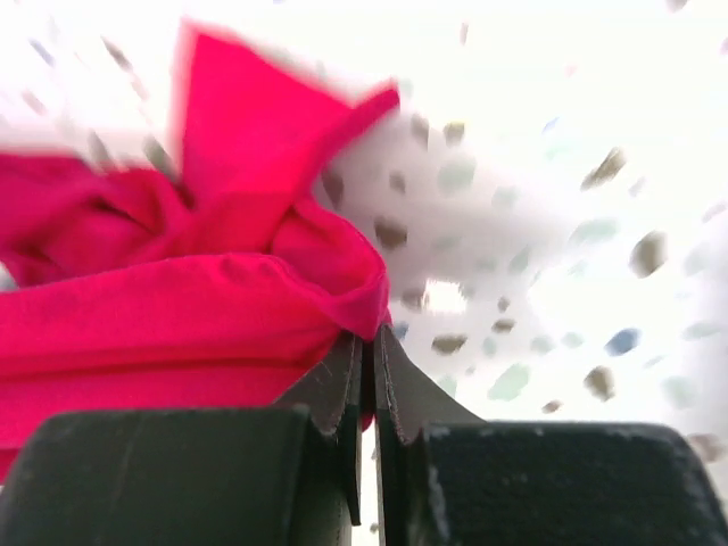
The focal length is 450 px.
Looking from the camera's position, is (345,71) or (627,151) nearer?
(627,151)

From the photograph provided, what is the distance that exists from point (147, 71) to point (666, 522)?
0.301 meters

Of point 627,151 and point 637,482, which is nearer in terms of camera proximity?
point 637,482

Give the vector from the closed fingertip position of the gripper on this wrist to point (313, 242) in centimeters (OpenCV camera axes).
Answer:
(-2.6, -3.5, 5.9)

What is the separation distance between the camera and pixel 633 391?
233mm

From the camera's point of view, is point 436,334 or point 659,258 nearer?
point 659,258

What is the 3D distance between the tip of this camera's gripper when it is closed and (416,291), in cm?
10.2

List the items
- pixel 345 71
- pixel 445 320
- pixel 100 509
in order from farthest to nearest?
pixel 445 320 → pixel 345 71 → pixel 100 509

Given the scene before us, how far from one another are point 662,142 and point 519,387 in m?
0.140

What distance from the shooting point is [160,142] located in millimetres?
262

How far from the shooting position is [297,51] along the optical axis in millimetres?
230

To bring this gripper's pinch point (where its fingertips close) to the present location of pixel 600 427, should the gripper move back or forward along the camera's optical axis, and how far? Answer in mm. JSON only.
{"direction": "back", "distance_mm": 116}

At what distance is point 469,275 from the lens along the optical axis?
23.8 cm

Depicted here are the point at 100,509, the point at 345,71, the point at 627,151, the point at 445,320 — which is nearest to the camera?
the point at 100,509

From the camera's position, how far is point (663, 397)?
0.753 ft

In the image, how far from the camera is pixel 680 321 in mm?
219

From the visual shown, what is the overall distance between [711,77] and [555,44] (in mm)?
67

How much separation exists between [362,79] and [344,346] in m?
0.161

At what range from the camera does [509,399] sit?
25.0 cm

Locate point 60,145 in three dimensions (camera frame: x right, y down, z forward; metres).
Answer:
(-0.197, -0.085, 0.279)

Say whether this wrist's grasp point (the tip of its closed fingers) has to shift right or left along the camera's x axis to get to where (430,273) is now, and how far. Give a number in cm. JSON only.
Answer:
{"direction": "right", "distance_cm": 3.3}

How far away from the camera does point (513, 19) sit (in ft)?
0.668

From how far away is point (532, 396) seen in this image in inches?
9.70

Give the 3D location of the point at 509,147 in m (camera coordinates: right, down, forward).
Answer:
(0.066, -0.065, 0.218)

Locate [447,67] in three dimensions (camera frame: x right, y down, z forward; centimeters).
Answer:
(3.6, -10.3, 21.5)

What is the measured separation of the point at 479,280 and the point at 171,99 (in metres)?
0.201

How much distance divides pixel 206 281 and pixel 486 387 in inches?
6.37
